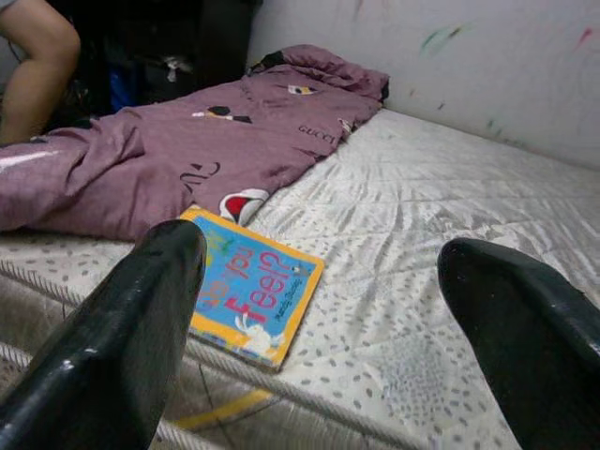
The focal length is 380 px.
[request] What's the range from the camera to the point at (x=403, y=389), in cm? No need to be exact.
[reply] 35 centimetres
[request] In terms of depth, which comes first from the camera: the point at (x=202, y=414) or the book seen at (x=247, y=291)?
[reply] The point at (x=202, y=414)
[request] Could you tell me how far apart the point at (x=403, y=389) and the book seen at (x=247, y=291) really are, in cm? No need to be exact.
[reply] 18 centimetres
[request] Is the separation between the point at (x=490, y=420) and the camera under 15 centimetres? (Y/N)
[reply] N
